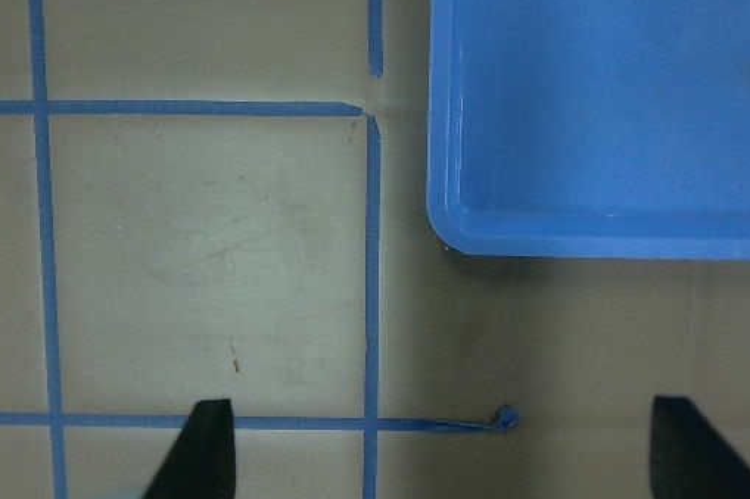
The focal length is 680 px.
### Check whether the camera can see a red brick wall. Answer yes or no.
No.

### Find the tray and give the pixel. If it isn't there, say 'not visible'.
(640,53)

